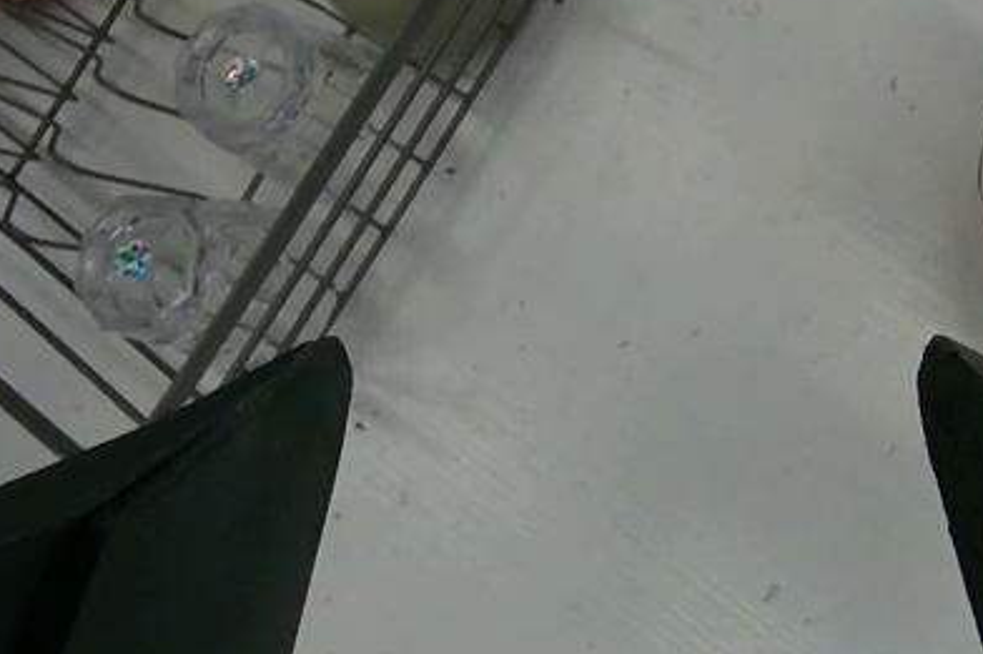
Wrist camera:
Nudging the dish rack near column 6, row 119 so it sits further from the image's vertical centre line means moving it which way, left or right?
Left
Which side, right or left, should the arm veer to avoid clipping the dish rack near column 6, row 119?
Right
